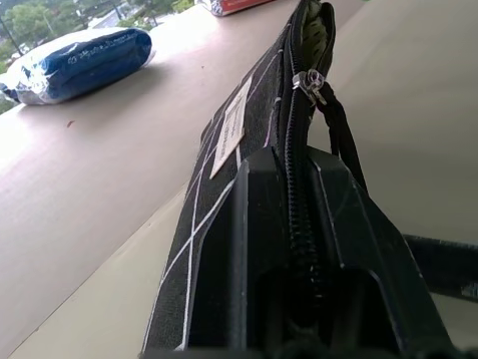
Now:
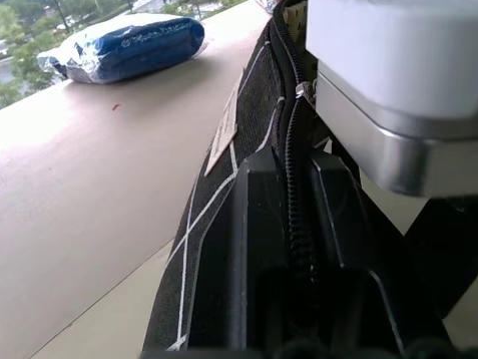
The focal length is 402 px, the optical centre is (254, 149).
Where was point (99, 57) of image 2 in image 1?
[47, 77]
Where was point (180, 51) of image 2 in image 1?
[129, 62]
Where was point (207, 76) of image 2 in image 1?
[158, 83]
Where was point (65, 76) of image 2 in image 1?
[17, 101]
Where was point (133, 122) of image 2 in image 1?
[88, 136]
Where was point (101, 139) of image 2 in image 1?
[57, 156]
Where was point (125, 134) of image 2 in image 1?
[81, 148]
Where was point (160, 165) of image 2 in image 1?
[116, 172]
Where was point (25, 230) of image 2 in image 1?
out of view
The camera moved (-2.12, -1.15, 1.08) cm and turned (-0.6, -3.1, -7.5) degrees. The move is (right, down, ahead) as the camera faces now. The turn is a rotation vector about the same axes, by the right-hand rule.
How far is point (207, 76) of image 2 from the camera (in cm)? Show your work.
In image 1: (158, 83)
Lens distortion: small
With the camera's turn undone = (158, 83) rotated by (0.6, 3.1, 7.5) degrees = (190, 69)
Disparity in x = 190 − 207 = -17 px
Pixels from centre = 190 − 254 = -64 px
Depth = (focal length × move right − pixels from centre × move ahead) ÷ disparity = (402 × (-2.12) − (-64) × 1.08) ÷ (-17) = (-852.24 − (-69.12)) ÷ (-17) = -783.12 ÷ (-17) = 46.1 cm
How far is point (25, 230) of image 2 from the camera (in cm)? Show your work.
In image 1: out of view, so can't triangulate
Depth ≈ 28.0 cm
